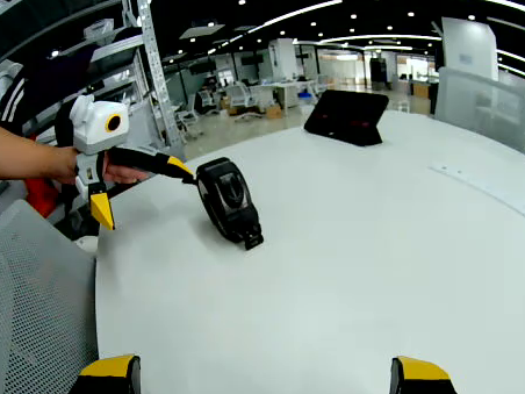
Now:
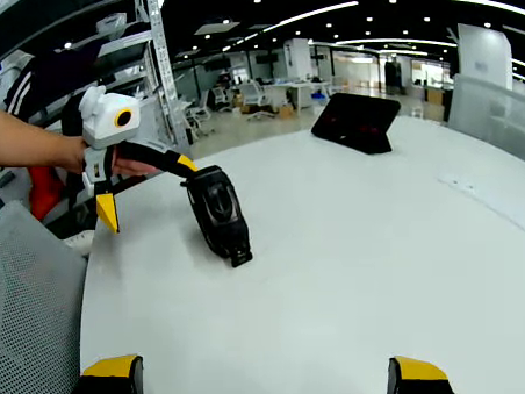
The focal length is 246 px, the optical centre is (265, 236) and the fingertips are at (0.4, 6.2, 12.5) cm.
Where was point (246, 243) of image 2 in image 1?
[257, 227]
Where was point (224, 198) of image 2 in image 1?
[236, 185]
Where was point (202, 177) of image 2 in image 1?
[212, 168]
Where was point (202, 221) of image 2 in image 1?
[214, 210]
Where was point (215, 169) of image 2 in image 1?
[224, 160]
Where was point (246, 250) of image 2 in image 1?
[258, 233]
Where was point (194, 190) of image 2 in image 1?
[206, 180]
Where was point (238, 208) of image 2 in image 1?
[248, 195]
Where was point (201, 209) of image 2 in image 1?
[213, 198]
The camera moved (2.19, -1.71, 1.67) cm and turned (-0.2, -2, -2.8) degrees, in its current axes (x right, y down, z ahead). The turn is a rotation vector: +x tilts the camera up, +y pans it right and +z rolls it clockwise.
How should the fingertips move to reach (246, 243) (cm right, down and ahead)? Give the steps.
In image 1: (257, 227)
Lens distortion: small
Without the rotation = (257, 227) rotated by (0.2, 2, 2.8) degrees = (266, 226)
Parallax in x = 266 - 246 = 20 px
Pixels from centre = 266 - 265 = 1 px
Depth = (focal length · move right - pixels from centre · move ahead) / parallax = (246 · 2.19 - 1 · 1.67) / 20 = (538.74 - 1.67) / 20 = 537.07 / 20 = 26.9 cm
Right of the camera = (x - centre x) · depth / focal length = (246 - 265) · 26.9 / 246 = -2.1 cm
Down from the camera = (y - centre y) · depth / focal length = (243 - 236) · 26.9 / 246 = 0.8 cm
Offset = (right, down, depth) - fingertips = (-2.1, 0.8, 26.9) - (0.4, 6.2, 12.5) = (-2.5, -5.4, 14.4) cm
Would the fingertips close on that exact spot? no
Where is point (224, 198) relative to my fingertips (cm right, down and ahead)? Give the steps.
In image 1: (236, 185)
Lens distortion: small
Without the rotation = (236, 185) rotated by (0.2, 2, 2.8) degrees = (247, 183)
Parallax in x = 247 - 224 = 23 px
Pixels from centre = 247 - 265 = -18 px
Depth = (focal length · move right - pixels from centre · move ahead) / parallax = (246 · 2.19 - (-18) · 1.67) / 23 = (538.74 - (-30.06)) / 23 = 568.8 / 23 = 24.7 cm
Right of the camera = (x - centre x) · depth / focal length = (224 - 265) · 24.7 / 246 = -4.1 cm
Down from the camera = (y - centre y) · depth / focal length = (198 - 236) · 24.7 / 246 = -3.8 cm
Offset = (right, down, depth) - fingertips = (-4.1, -3.8, 24.7) - (0.4, 6.2, 12.5) = (-4.5, -10.0, 12.2) cm
Would the fingertips close on that exact spot? no
